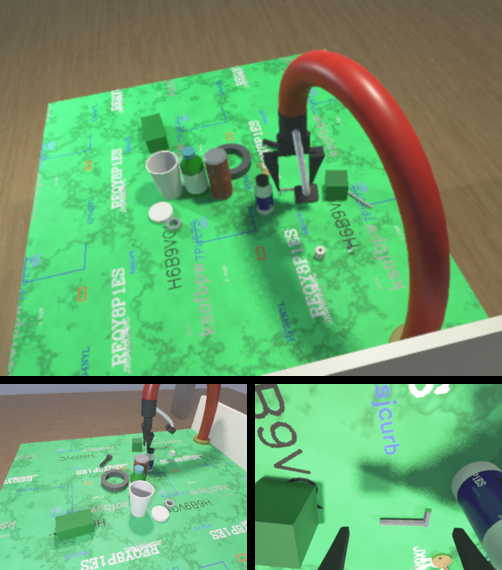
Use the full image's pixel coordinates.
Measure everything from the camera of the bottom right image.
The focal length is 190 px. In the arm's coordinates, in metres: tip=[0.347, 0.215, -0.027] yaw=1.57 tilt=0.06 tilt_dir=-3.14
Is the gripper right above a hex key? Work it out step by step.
Hex key: at (408, 521)
Where the gripper would land: (395, 484)
Error right in the image ~ 0.015 m
Error up in the image ~ -0.042 m
Image right, in the arm's axes = (cos(yaw), sin(yaw)) = (cos(1.57), sin(1.57)) = (0.001, 1.000)
Image up, in the arm's axes = (-sin(yaw), cos(yaw)) = (-1.000, 0.001)
Move = error right * image right + error up * image up = 0.015 * (0.001, 1.000) + (-0.042) * (-1.000, 0.001) = (0.042, 0.015) m
Goal = tip + move = (0.347, 0.215) + (0.042, 0.015) = (0.389, 0.230) m
Distance to move = sqrt(0.042**2 + 0.015**2) = 0.045 m
Lined up (within 0.02 m)? 0.045 >= 0.02, so no
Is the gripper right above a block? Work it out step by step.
Block: at (284, 522)
Where the gripper would land: (395, 484)
Error right in the image ~ -0.080 m
Error up in the image ~ 0.000 m
Image right, in the arm's axes = (cos(yaw), sin(yaw)) = (cos(1.57), sin(1.57)) = (0.001, 1.000)
Image up, in the arm's axes = (-sin(yaw), cos(yaw)) = (-1.000, 0.001)
Move = error right * image right + error up * image up = -0.080 * (0.001, 1.000) + 0.000 * (-1.000, 0.001) = (0.000, -0.080) m
Goal = tip + move = (0.347, 0.215) + (0.000, -0.080) = (0.347, 0.135) m
Distance to move = sqrt(0.000**2 + (-0.080)**2) = 0.080 m
Lined up (within 0.02 m)? 0.080 >= 0.02, so no
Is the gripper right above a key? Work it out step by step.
Key: at (442, 560)
Where the gripper would land: (395, 484)
Error right in the image ~ 0.058 m
Error up in the image ~ -0.104 m
Image right, in the arm's axes = (cos(yaw), sin(yaw)) = (cos(1.57), sin(1.57)) = (0.001, 1.000)
Image up, in the arm's axes = (-sin(yaw), cos(yaw)) = (-1.000, 0.001)
Move = error right * image right + error up * image up = 0.058 * (0.001, 1.000) + (-0.104) * (-1.000, 0.001) = (0.104, 0.058) m
Goal = tip + move = (0.347, 0.215) + (0.104, 0.058) = (0.451, 0.273) m
Distance to move = sqrt(0.104**2 + 0.058**2) = 0.119 m
Lined up (within 0.02 m)? 0.119 >= 0.02, so no
